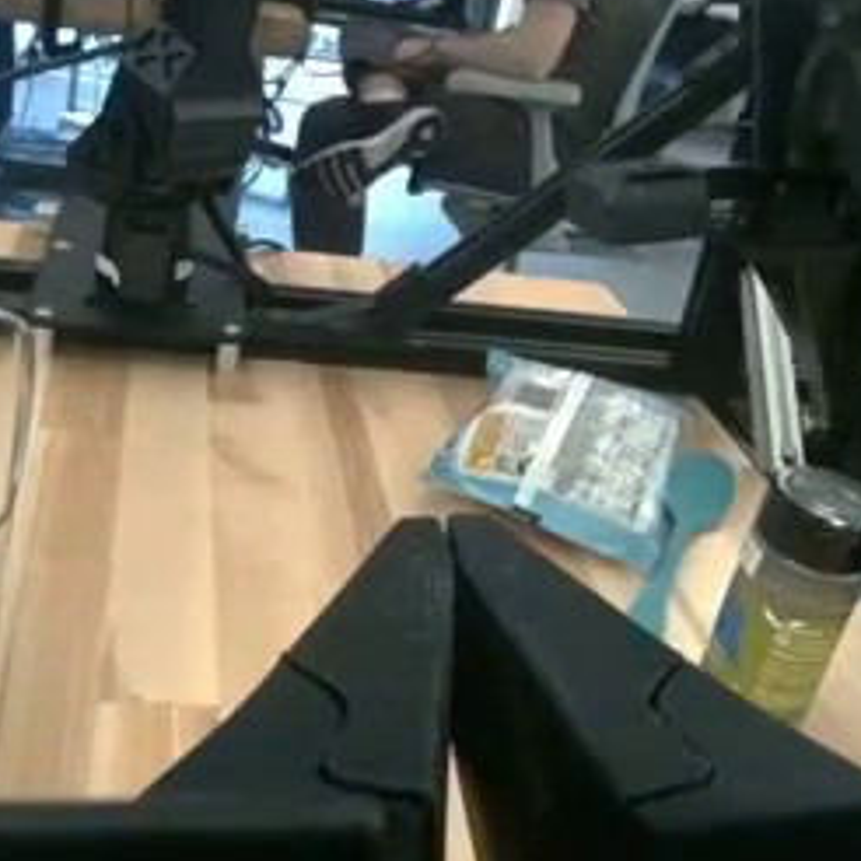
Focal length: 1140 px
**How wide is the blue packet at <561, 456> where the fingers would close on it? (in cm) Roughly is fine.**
About 10 cm

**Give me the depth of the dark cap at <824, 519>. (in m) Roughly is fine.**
About 0.41 m

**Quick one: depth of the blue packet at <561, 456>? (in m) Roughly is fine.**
About 0.56 m

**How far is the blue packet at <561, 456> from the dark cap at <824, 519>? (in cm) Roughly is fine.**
About 16 cm

